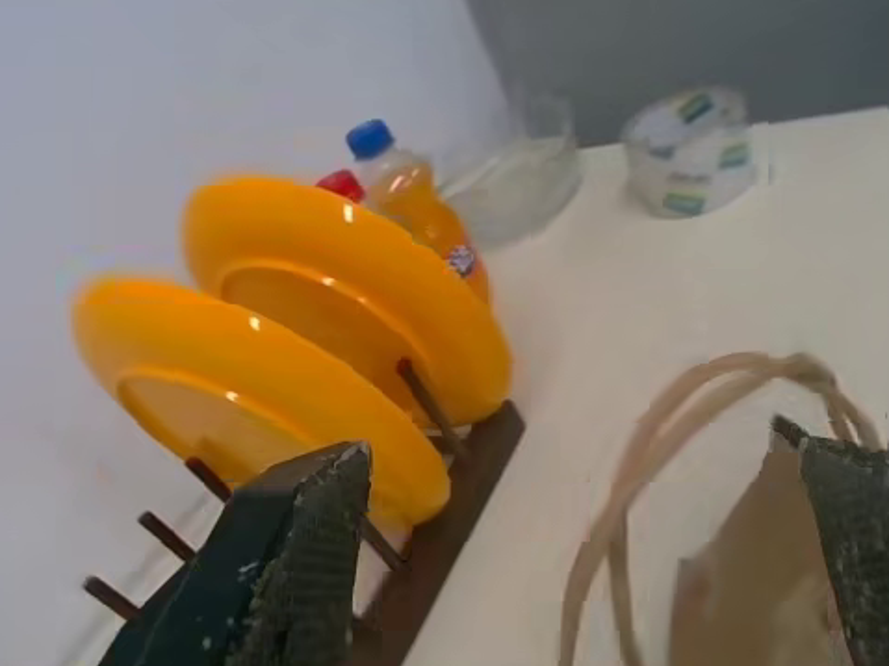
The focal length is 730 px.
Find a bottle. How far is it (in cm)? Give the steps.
Position in the image: (396, 179)
Edge pixels: (347, 137), (478, 256)
Span in pixels = √((478 − 347)² + (256 − 137)²) = 177 px
Actual span ≈ 12.2 cm
Distance = focal length × actual span ÷ span in pixels = 730 × 12.2 ÷ 177 = 50.3 cm
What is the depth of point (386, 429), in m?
0.293
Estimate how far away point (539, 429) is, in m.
0.439
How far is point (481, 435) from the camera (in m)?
0.424
